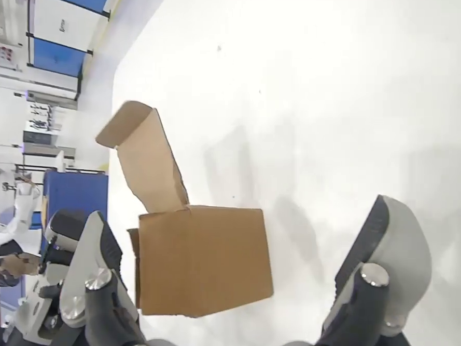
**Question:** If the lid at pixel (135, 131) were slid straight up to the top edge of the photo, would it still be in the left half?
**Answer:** Yes

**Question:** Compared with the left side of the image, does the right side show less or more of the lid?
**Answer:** Less

